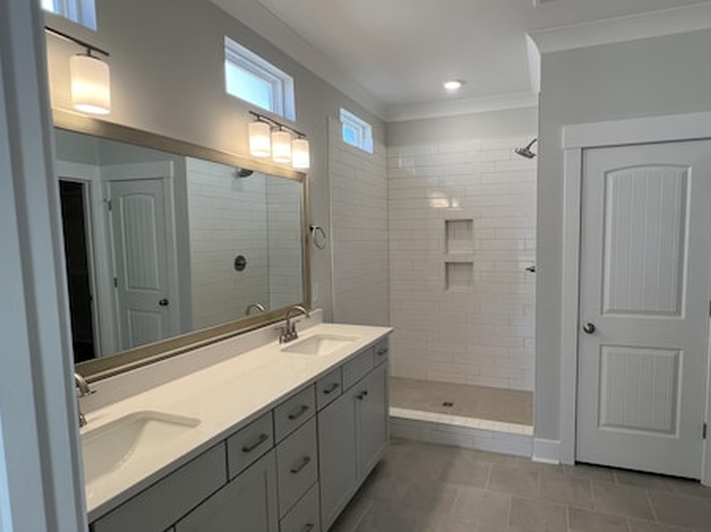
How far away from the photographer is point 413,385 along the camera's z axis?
12.8 ft

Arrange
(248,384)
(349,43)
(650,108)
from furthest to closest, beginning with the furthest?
(349,43) > (650,108) > (248,384)

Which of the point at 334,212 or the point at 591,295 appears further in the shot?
the point at 334,212

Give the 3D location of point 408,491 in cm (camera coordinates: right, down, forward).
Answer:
(31, 128, 241)

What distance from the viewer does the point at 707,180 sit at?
6.97 feet

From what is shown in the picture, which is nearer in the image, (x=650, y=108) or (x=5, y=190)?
(x=5, y=190)

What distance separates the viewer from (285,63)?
102 inches

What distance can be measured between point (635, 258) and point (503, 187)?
1497mm

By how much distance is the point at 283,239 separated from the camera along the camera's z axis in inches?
103

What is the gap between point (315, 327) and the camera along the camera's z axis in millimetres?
2824

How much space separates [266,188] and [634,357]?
2316 mm

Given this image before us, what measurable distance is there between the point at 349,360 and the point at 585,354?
1428 millimetres

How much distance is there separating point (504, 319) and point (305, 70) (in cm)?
252

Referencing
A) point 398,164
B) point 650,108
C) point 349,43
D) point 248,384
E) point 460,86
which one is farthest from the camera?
point 398,164

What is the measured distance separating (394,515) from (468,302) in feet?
6.75

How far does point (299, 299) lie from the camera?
9.03ft

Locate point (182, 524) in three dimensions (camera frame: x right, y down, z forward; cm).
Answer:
(-47, 72, 125)

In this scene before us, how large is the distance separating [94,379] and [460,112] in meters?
3.28

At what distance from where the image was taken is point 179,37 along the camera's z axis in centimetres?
193

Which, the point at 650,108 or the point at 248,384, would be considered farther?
the point at 650,108

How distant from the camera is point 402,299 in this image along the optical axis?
13.4 ft

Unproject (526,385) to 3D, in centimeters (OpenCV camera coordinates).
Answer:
(151, 105, 363)

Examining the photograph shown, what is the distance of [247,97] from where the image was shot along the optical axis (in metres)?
2.42
